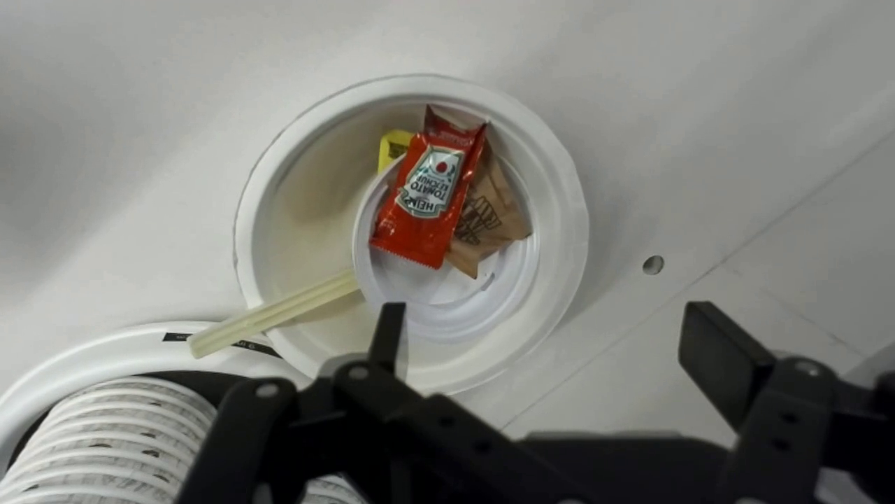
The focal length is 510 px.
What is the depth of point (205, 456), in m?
0.089
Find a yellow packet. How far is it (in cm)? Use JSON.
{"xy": [393, 145], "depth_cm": 22.9}
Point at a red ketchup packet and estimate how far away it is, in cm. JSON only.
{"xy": [420, 227], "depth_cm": 21.7}
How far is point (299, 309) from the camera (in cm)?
22.0
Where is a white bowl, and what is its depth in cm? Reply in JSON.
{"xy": [563, 232], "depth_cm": 23.4}
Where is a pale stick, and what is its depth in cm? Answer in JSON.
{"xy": [293, 304], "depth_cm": 21.8}
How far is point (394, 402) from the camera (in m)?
0.101
